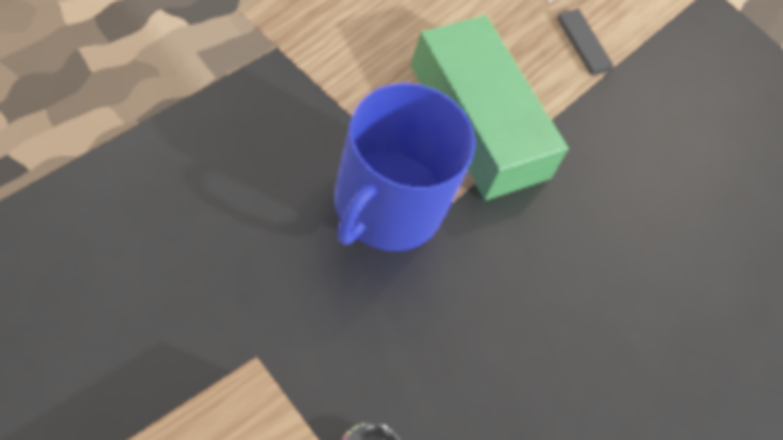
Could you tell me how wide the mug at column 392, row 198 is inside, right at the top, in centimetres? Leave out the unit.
9.4
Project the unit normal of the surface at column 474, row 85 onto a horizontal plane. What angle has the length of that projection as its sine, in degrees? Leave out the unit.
0
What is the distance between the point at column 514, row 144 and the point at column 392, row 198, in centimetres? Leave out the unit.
14.2
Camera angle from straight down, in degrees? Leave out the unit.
31
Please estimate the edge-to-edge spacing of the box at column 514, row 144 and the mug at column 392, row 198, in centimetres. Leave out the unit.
3.1
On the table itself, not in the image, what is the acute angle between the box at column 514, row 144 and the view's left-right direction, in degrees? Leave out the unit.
65
